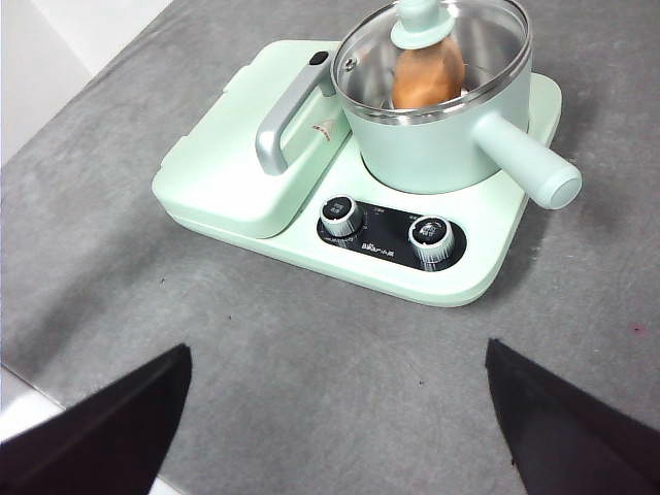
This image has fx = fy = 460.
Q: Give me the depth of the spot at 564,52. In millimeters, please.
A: ~527 mm
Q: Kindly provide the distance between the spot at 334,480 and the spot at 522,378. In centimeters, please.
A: ~28 cm
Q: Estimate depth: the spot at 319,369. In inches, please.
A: ~16 in
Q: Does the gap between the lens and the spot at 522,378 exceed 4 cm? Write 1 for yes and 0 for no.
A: 1
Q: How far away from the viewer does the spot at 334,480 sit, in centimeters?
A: ~34 cm
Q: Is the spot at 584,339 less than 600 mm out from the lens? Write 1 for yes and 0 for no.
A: 1
